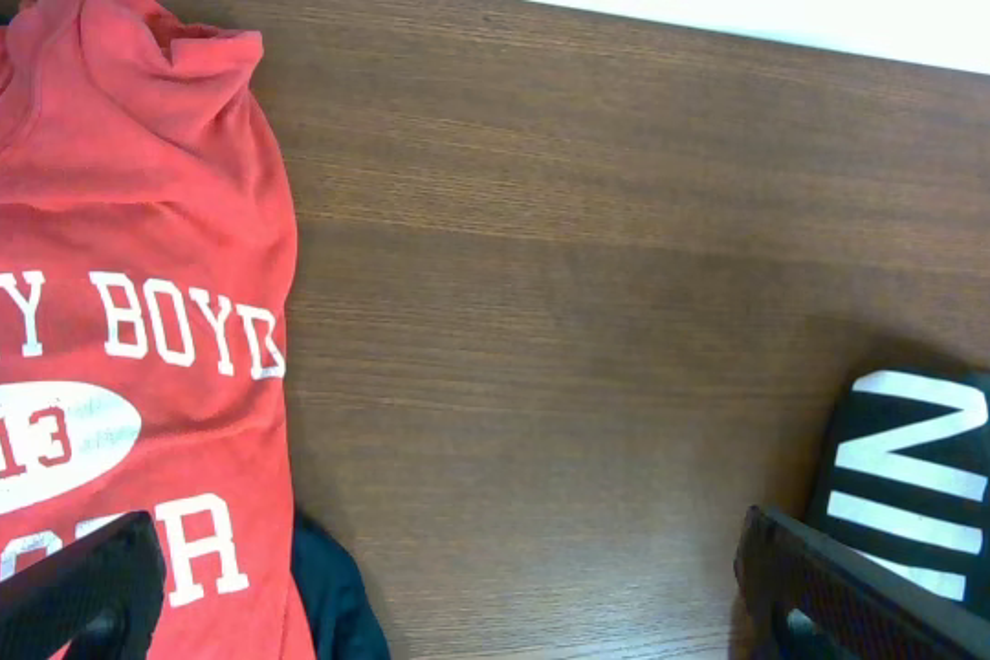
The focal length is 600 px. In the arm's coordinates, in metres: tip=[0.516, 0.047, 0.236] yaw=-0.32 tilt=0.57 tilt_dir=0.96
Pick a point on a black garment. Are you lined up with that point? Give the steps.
Black garment: at (926, 486)
Spot straight below the gripper: (375, 427)
Error right in the picture ≈ 0.311 m
Error up in the picture ≈ -0.032 m
Picture right, in the arm's axes = (cos(yaw), sin(yaw)) = (cos(-0.32), sin(-0.32)) = (0.949, -0.315)
Picture up, in the arm's axes = (-sin(yaw), cos(yaw)) = (0.315, 0.949)
Move = error right × picture right + error up × picture up = 0.311 × (0.949, -0.315) + (-0.032) × (0.315, 0.949) = (0.285, -0.128) m
New position = tip + move = (0.516, 0.047) + (0.285, -0.128) = (0.801, -0.081) m
Length of the move = √(0.285² + (-0.128)²) = 0.312 m
Lined up (within 0.02 m)? 0.312 ≥ 0.02, so no
